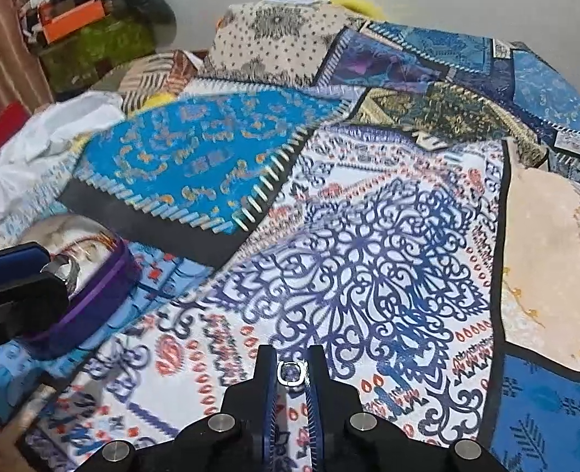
Is the spot at pixel (278, 466) further away from the camera than the spot at pixel (202, 57)? No.
For this image, determine the depth of the spot at pixel (101, 44). About 118 cm.
Which is at less depth: the spot at pixel (72, 181) or the spot at pixel (461, 357)? The spot at pixel (461, 357).
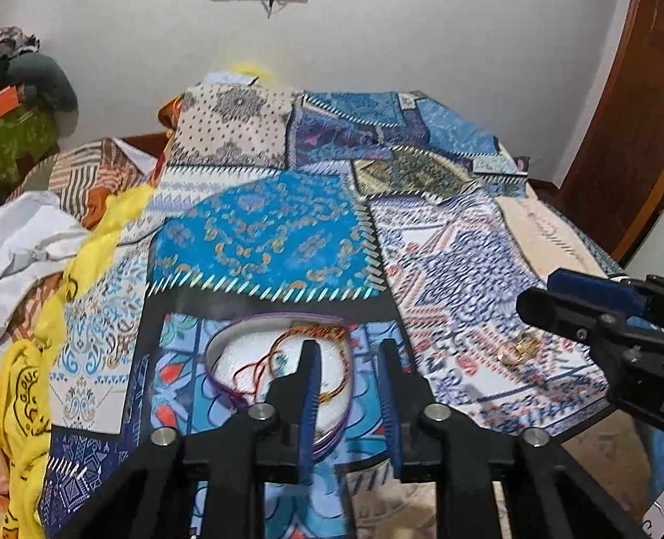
Is the spot at pixel (422, 471) further away from the camera than the spot at pixel (266, 172)? No.
For this image, determine the depth of the spot at pixel (526, 277). About 28 cm.
Which is at less depth: the spot at pixel (587, 104) or the spot at pixel (331, 62)? The spot at pixel (331, 62).
